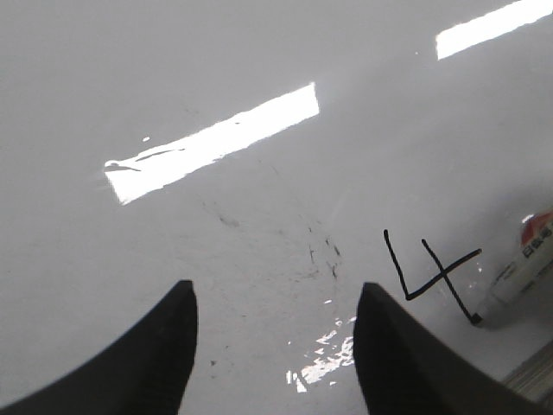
**Question:** remaining gripper advance to the marker seen at <530, 265>, in centimeters? Roughly is fine. Reply in plain English.
**Answer:** Projected onto the approach axis, the distance from the fingertips to the marker seen at <530, 265> comes to 9 centimetres.

**Question:** For alignment with the marker seen at <530, 265>, what lateral step should the arm take, in centimeters? Roughly is fine. Reply in plain English.
**Answer:** Measured sideways from the fingers, the position of the marker seen at <530, 265> is 13 centimetres right.

